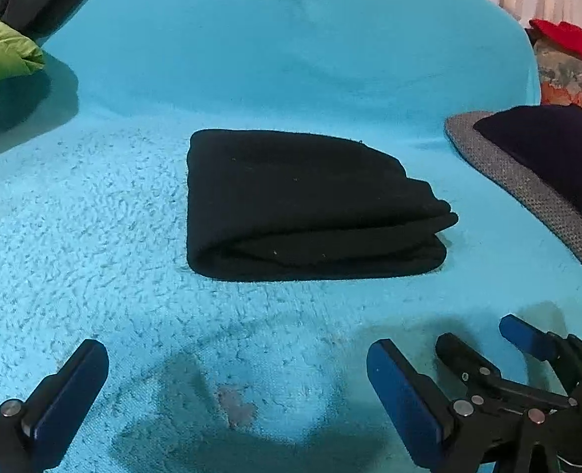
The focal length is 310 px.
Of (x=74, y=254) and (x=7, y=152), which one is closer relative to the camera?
(x=74, y=254)

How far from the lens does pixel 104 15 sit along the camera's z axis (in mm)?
417

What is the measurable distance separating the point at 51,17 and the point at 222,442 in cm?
75.0

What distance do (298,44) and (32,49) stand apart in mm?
523

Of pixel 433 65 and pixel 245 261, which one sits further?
pixel 433 65

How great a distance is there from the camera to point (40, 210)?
218mm

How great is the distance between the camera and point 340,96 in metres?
0.59

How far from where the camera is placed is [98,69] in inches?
18.43

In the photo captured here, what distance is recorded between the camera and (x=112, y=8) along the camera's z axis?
0.41m

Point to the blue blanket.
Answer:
[28,275]

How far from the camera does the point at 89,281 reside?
0.17 metres

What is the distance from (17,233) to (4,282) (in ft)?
0.21

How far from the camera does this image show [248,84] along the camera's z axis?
1.804 ft

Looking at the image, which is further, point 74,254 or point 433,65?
point 433,65

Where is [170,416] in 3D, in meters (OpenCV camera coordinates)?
(-0.050, 0.079, 0.111)

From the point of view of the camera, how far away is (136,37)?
1.506ft

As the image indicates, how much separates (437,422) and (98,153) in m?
0.43

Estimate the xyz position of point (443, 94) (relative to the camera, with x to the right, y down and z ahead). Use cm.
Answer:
(37.1, -33.3, 61.2)
